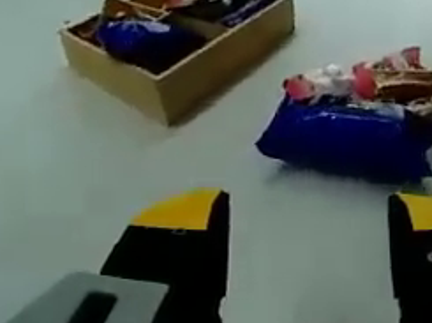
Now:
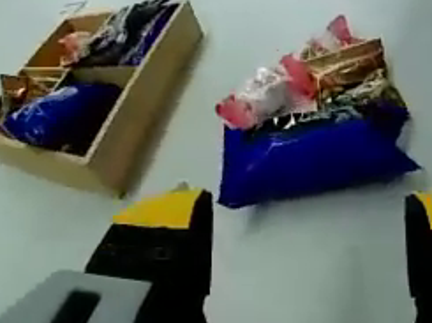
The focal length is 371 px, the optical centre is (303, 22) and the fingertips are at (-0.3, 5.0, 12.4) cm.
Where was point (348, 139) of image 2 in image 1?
[383, 136]
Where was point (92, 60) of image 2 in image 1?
[193, 11]
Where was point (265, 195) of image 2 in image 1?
[300, 157]
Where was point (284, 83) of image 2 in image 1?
[349, 81]
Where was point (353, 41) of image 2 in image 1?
[419, 67]
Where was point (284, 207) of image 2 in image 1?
[312, 174]
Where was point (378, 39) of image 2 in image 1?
out of view
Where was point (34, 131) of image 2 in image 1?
[124, 41]
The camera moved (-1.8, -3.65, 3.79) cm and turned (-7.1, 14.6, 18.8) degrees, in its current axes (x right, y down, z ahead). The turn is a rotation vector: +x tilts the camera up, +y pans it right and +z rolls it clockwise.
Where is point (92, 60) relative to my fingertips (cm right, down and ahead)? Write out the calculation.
Same point in image 1: (193, 11)
Lens distortion: too large to triangulate
Estimated depth ≈ 29.9 cm
Right of the camera ≈ -19.3 cm
Down from the camera ≈ 3.5 cm
From the fingertips = (right, down, depth) - fingertips = (-19.3, 3.5, 29.9) - (-0.3, 5.0, 12.4) = (-19.0, -1.5, 17.5) cm
Between the fingers? no
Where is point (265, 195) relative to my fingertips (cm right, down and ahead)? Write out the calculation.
Same point in image 1: (300, 157)
Lens distortion: too large to triangulate
Estimated depth ≈ 19.8 cm
Right of the camera ≈ -2.2 cm
Down from the camera ≈ 10.0 cm
From the fingertips = (right, down, depth) - fingertips = (-2.2, 10.0, 19.8) - (-0.3, 5.0, 12.4) = (-1.9, 5.0, 7.4) cm
Between the fingers? no
